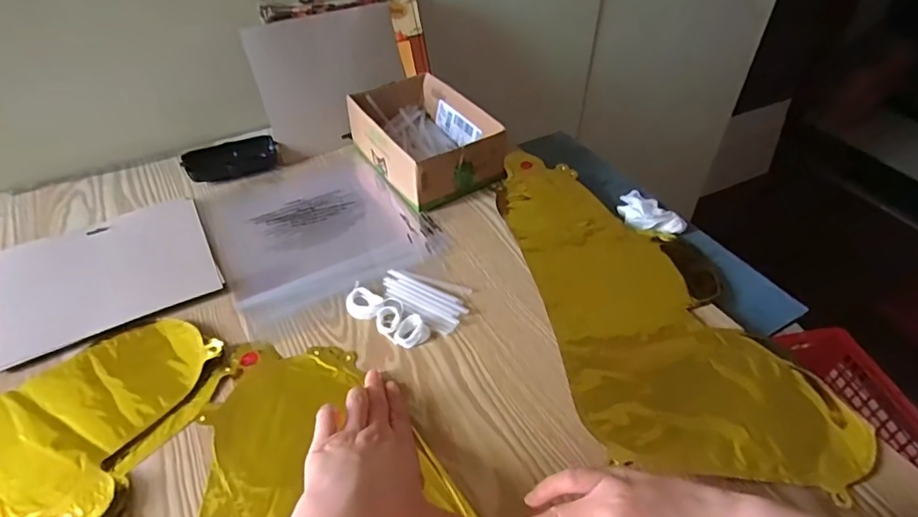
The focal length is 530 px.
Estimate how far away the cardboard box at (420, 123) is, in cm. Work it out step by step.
Opposite edges: (374, 167), (495, 118)
True size ≈ 16.4 cm
Size in the image = √((495 − 374)² + (167 − 118)²) = 131 px
Depth = focal length × true size ÷ size in the image = 530 × 16.4 ÷ 131 = 66.4 cm
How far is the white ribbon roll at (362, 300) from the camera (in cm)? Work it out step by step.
Opposite edges: (347, 295), (376, 313)
True size ≈ 3.3 cm
Size in the image = √((376 − 347)² + (313 − 295)²) = 34 px
Depth = focal length × true size ÷ size in the image = 530 × 3.3 ÷ 34 = 51.4 cm
